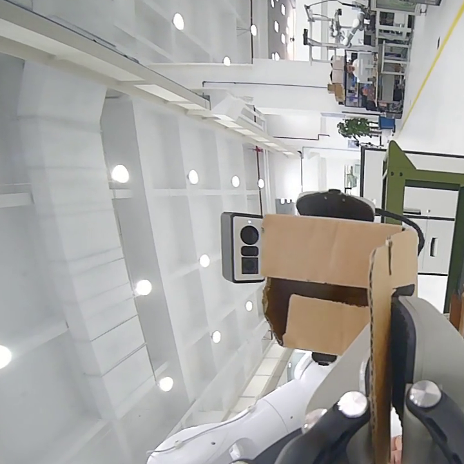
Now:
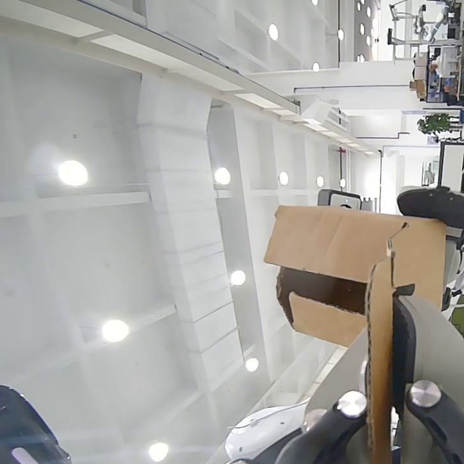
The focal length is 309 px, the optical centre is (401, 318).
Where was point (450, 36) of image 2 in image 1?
[366, 42]
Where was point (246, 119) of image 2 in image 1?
[147, 112]
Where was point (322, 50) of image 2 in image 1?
[234, 45]
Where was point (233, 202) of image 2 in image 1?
[134, 203]
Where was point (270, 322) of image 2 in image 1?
[185, 335]
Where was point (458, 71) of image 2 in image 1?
[375, 78]
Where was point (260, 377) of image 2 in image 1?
[177, 397]
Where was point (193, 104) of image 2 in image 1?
[85, 95]
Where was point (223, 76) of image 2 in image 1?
[120, 65]
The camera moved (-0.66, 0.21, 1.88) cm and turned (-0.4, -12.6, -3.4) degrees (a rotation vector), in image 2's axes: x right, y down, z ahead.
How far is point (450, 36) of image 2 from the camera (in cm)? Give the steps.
Same point in image 1: (366, 42)
Lens distortion: too large to triangulate
Depth ≈ 412.2 cm
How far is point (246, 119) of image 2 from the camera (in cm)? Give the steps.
Same point in image 1: (147, 112)
Lens distortion: too large to triangulate
Depth ≈ 465.8 cm
